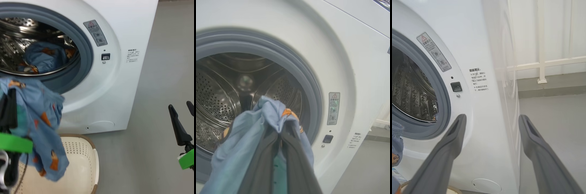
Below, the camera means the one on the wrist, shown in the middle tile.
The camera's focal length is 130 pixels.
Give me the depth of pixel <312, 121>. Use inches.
10.9 inches.
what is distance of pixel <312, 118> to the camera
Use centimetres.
27.3 centimetres.
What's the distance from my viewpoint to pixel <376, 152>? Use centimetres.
122.9 centimetres.
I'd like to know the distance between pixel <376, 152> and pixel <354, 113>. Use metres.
1.224 metres.
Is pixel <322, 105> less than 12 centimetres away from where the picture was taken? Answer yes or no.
No.
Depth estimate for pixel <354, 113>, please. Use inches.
11.2 inches.
